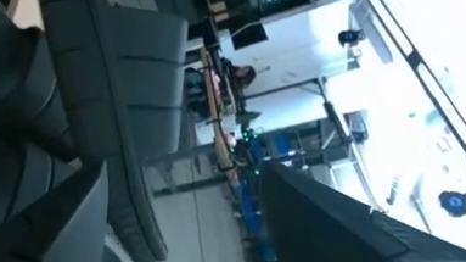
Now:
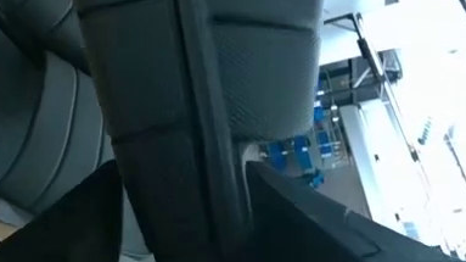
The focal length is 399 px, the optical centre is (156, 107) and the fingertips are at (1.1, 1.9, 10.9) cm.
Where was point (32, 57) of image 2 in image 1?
[11, 146]
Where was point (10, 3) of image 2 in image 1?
out of view
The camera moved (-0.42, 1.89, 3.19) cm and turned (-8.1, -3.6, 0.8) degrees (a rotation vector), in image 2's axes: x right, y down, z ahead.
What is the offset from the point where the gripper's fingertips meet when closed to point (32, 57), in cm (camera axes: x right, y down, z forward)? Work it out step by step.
In image 1: (11, 146)
Lens distortion: small
Without the rotation = (11, 146) rotated by (8.1, 3.6, -0.8) degrees = (39, 91)
Disparity in y = 91 − 57 = 34 px
Pixels from centre = 91 − 107 = -16 px
Depth = (focal length × move down − pixels from centre × move ahead) ÷ disparity = (399 × 1.89 − (-16) × 3.19) ÷ 34 = (754.11 − (-51.04)) ÷ 34 = 805.15 ÷ 34 = 23.7 cm
Right of the camera = (x − centre x) × depth ÷ focal length = (32 − 156) × 23.7 ÷ 399 = -7.4 cm
Down from the camera = (y − centre y) × depth ÷ focal length = (57 − 107) × 23.7 ÷ 399 = -3.0 cm
From the fingertips = (right, down, depth) − fingertips = (-7.4, -3.0, 23.7) − (1.1, 1.9, 10.9) = (-8.5, -4.9, 12.8) cm
If I closed now, would that point be between the fingertips? no
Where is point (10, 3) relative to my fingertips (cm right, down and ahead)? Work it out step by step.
In image 1: out of view, so can't triangulate
Depth ≈ 23.5 cm
Right of the camera = (x − centre x) × depth ÷ focal length = (10 − 156) × 23.5 ÷ 399 = -8.6 cm
Down from the camera = (y − centre y) × depth ÷ focal length = (3 − 107) × 23.5 ÷ 399 = -6.1 cm
From the fingertips = (right, down, depth) − fingertips = (-8.6, -6.1, 23.5) − (1.1, 1.9, 10.9) = (-9.7, -8.0, 12.6) cm
If I closed now, would that point be between the fingertips? no
